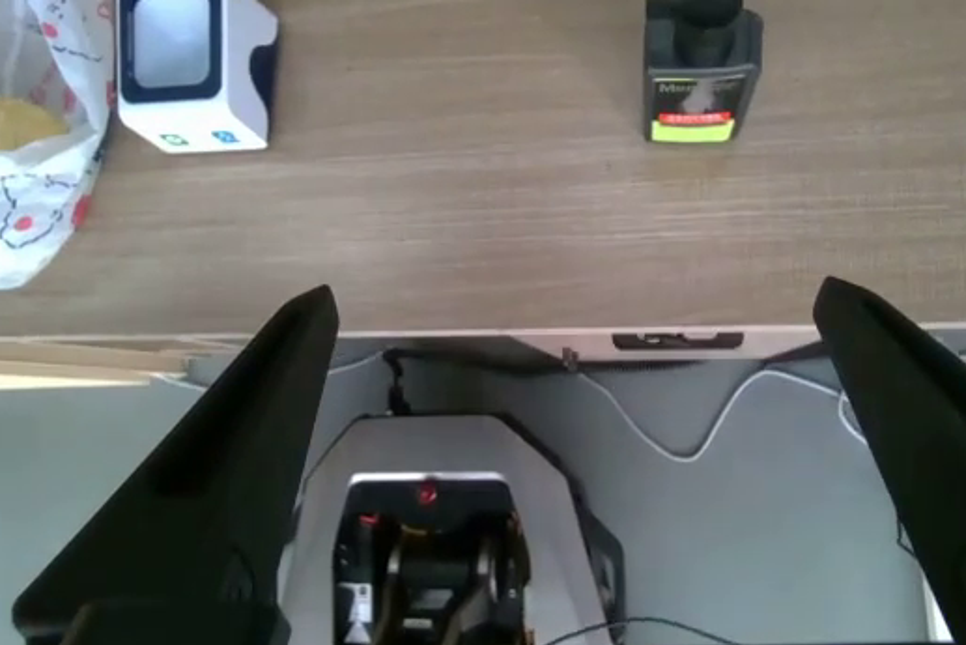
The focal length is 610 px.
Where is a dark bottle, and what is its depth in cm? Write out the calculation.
Location: (694, 85)
Opposite edges: (645, 71), (759, 71)
Size in the image = 759 − 645 = 114 px
True size ≈ 6.1 cm
Depth = focal length × true size / size in the image = 610 × 6.1 / 114 = 32.6 cm
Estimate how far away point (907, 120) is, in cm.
40.5
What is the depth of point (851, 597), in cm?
98.9
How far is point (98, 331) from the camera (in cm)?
49.2
